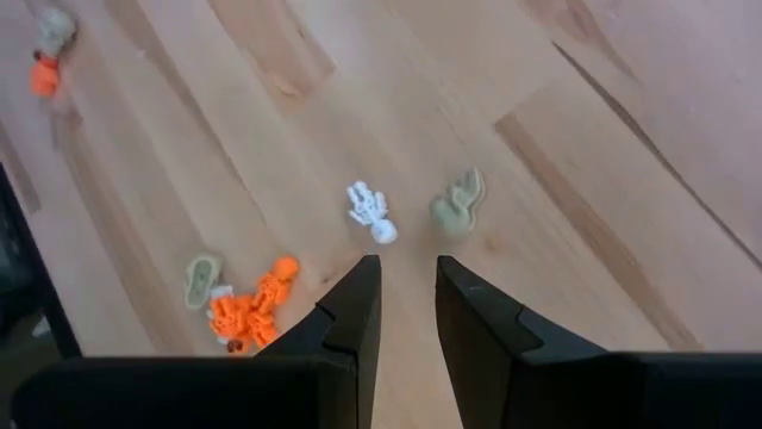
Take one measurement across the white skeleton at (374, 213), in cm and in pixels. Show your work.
Physical size ≈ 3.5 cm
Edge pixels: (348, 187), (396, 235)
Apparent size = √((396 − 348)² + (235 − 187)²) = 68 px
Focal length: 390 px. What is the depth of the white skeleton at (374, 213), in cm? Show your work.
Distance = focal length × physical size ÷ apparent size = 390 × 3.5 ÷ 68 = 20.1 cm
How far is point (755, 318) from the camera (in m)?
0.15
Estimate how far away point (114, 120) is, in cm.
27.6
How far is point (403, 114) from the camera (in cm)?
20.2
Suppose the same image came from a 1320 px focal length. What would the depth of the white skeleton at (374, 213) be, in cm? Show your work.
Distance = focal length × physical size ÷ apparent size = 1320 × 3.5 ÷ 68 = 67.9 cm
